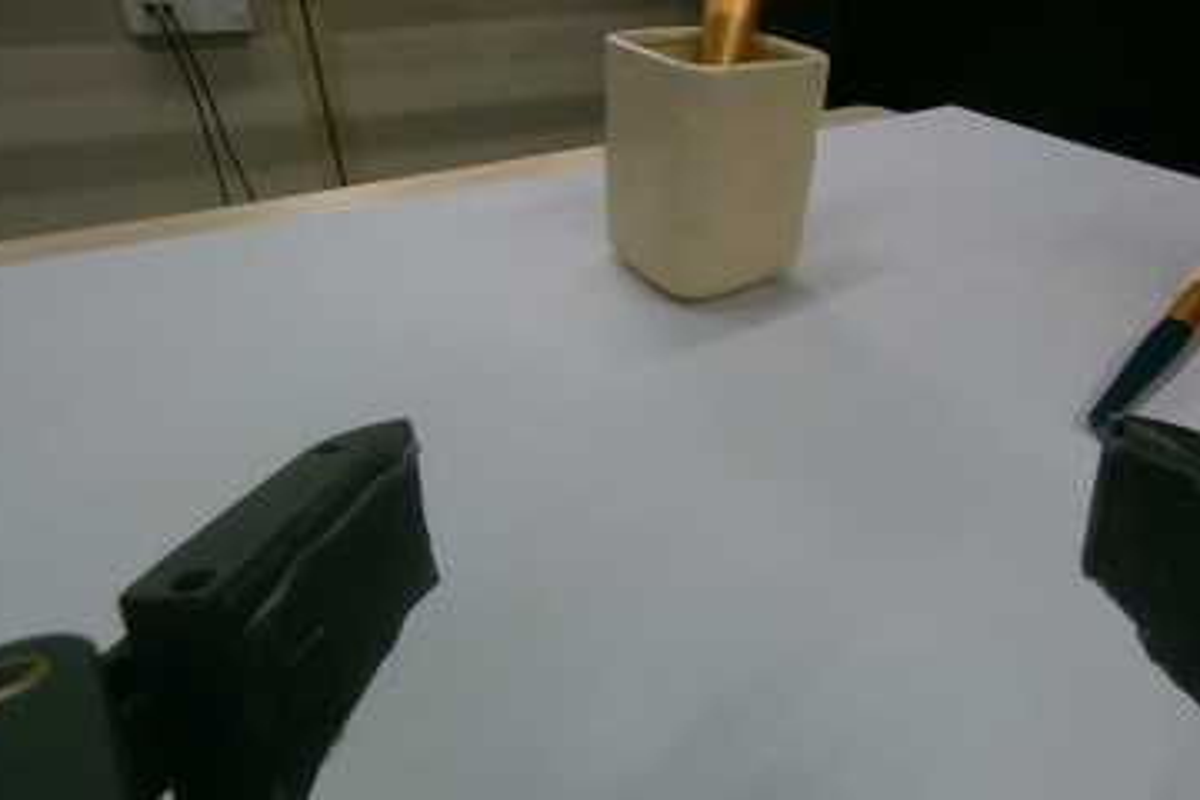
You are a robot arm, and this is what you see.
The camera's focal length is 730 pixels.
Q1. How wide should I open the fingers to get around the cup?
A1. 3.7 inches

Q2. From this vantage point, how far off is the cup?
A2. 11.6 inches

Q3. Depth to the gold ferrule at column 728, row 38, please.
A3. 13.3 inches

Q4. How distant is the cup at column 711, row 125 from the gold ferrule at column 728, row 38?
A4. 2.8 inches

